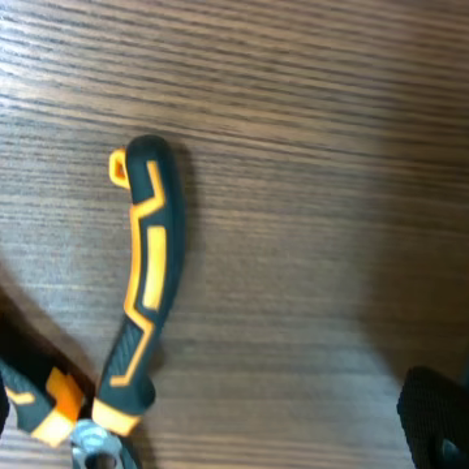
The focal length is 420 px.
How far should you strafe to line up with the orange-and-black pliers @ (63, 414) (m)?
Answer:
0.048 meters left
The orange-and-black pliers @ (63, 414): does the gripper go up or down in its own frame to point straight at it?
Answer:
Down
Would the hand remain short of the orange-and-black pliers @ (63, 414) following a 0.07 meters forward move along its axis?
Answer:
No
